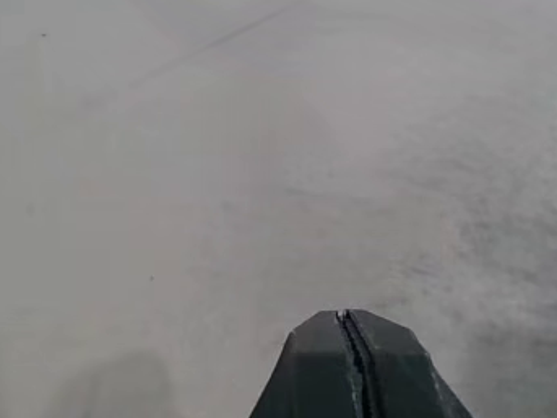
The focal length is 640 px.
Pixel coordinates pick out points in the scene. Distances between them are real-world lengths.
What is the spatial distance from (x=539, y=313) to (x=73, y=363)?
0.477 feet

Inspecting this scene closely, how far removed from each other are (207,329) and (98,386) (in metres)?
0.033

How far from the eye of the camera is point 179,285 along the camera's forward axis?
7.07 inches

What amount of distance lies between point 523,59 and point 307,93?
0.500 ft

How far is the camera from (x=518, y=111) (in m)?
0.313

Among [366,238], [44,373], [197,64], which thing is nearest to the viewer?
[44,373]

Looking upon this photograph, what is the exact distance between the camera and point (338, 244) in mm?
213

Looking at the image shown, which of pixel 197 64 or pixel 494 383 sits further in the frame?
pixel 197 64

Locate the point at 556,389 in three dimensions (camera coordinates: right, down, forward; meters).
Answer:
(0.082, 0.053, 0.182)

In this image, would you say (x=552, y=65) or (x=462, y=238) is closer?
(x=462, y=238)

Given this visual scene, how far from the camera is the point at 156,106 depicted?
0.256m

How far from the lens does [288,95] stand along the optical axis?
11.14 inches

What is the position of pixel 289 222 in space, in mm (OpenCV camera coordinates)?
(4, 5, 217)

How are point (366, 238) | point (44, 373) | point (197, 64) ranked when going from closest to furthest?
point (44, 373) → point (366, 238) → point (197, 64)

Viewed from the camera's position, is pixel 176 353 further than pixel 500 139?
No

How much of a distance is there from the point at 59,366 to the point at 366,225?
4.52 inches

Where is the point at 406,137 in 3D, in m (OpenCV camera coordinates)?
(0.054, -0.030, 0.272)

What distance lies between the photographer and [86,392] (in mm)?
147

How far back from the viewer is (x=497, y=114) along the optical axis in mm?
306

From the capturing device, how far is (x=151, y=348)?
0.522ft

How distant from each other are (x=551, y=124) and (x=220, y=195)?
17.8cm

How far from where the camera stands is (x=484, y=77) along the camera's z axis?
33.8cm
